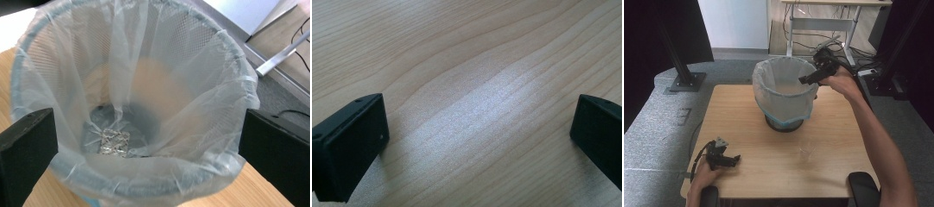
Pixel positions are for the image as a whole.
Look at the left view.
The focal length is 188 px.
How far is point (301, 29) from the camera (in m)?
1.535
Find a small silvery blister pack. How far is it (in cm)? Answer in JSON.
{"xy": [115, 142], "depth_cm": 40.1}
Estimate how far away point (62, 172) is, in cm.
11.7
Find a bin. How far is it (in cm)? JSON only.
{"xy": [133, 103], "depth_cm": 39.9}
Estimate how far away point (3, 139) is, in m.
0.062
